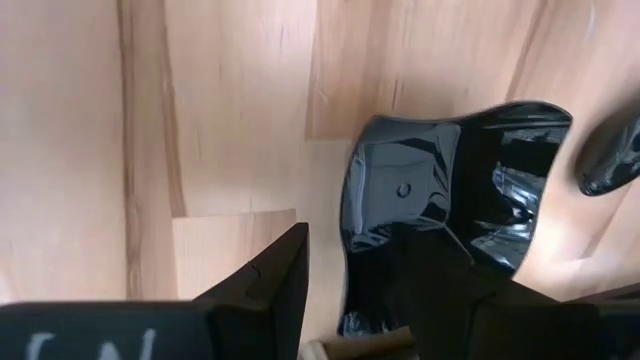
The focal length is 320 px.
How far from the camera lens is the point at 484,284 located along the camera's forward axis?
0.065 meters

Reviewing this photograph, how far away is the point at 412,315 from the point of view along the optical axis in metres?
0.088

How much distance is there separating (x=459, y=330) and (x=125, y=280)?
0.372 feet

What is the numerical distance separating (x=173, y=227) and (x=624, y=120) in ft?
0.743

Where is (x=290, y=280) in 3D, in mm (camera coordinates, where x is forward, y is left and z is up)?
(74, 7, -22)

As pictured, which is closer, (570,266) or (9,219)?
(9,219)

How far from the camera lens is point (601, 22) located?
144mm

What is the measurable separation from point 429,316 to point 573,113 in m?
0.150

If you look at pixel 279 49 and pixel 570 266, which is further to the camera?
pixel 570 266

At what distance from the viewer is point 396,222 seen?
0.116 meters

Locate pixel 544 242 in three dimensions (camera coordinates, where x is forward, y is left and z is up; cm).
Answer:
(20.6, -14.3, -3.8)

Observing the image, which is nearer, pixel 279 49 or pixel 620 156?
pixel 279 49

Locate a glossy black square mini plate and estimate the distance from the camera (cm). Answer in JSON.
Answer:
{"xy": [440, 190], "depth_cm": 11.8}

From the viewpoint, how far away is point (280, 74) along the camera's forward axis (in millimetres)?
106

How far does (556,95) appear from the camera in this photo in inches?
6.06

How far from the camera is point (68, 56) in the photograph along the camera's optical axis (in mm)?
85

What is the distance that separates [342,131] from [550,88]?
10.6 centimetres

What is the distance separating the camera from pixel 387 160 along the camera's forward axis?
108 millimetres
